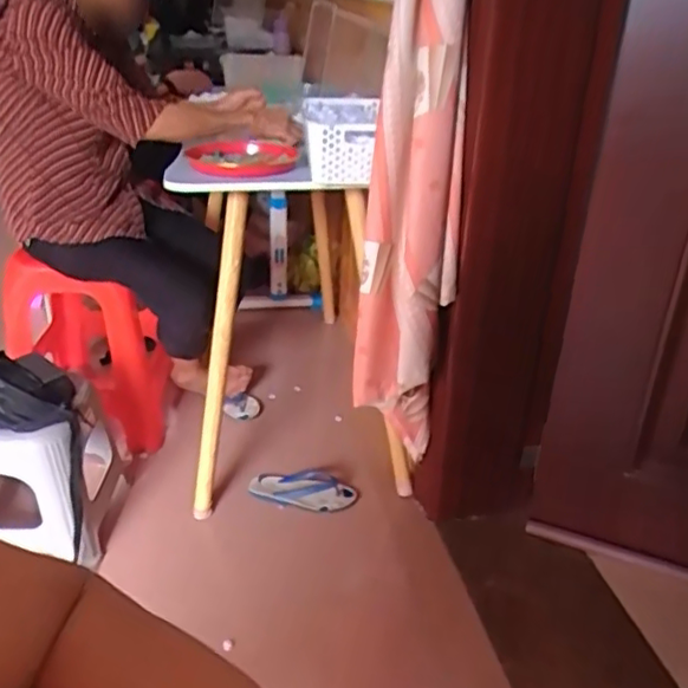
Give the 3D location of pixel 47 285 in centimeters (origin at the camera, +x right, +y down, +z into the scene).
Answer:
(-64.5, -12.7, 150.9)

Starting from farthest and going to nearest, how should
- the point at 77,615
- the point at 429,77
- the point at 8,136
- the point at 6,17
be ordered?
1. the point at 8,136
2. the point at 6,17
3. the point at 429,77
4. the point at 77,615

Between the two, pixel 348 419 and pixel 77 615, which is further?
pixel 348 419

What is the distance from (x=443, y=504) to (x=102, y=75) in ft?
3.81

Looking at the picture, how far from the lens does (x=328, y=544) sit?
4.950ft

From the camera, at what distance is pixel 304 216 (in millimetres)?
2388

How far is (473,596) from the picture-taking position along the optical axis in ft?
4.63

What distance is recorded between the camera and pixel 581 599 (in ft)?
4.52

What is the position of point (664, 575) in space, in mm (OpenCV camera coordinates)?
(669, 482, 1444)

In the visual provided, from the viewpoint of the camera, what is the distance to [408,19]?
1024 mm

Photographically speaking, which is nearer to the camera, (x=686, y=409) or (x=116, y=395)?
(x=686, y=409)

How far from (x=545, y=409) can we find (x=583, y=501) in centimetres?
20.9

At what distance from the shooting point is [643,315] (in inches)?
52.18

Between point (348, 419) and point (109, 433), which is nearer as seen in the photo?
point (109, 433)

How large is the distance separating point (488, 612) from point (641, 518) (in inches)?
14.53

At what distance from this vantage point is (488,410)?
162.3 cm

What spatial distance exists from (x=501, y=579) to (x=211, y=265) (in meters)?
0.92

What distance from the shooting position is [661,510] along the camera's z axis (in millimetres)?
1394

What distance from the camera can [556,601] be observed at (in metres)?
1.38

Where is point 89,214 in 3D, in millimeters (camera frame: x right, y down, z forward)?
(-548, -278, 1490)

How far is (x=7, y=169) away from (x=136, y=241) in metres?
0.30

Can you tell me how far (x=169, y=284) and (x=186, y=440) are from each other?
0.73m

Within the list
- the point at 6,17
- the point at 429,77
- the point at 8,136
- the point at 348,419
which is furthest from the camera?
the point at 348,419
